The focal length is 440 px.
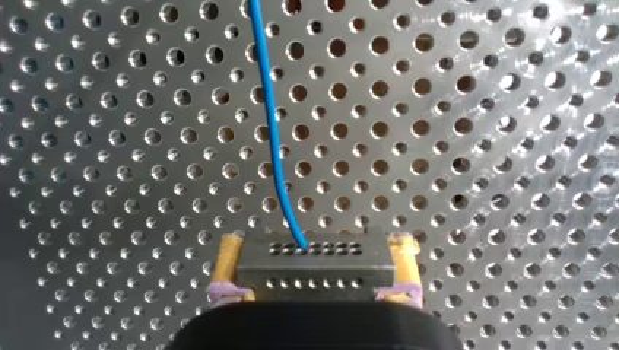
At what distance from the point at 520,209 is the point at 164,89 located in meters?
0.193

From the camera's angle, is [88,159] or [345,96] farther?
[88,159]

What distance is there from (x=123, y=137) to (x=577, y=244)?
250 millimetres

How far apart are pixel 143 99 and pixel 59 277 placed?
13.1cm

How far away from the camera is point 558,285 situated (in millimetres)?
241

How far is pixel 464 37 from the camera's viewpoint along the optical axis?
0.206 metres

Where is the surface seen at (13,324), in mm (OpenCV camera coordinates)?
(-199, 92, 293)

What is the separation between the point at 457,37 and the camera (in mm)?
203

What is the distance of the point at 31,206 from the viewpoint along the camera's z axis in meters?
0.260

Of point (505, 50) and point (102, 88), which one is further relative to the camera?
point (102, 88)

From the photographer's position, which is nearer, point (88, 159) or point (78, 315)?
point (88, 159)

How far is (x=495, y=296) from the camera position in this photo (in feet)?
0.819

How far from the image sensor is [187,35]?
21.7 centimetres

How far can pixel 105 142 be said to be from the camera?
240mm

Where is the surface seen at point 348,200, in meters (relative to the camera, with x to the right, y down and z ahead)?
(0.020, 0.007, 0.240)

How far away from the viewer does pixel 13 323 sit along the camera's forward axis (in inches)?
11.52

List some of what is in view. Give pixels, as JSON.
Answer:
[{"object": "connector", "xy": [314, 264]}]

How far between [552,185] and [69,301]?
0.954 ft
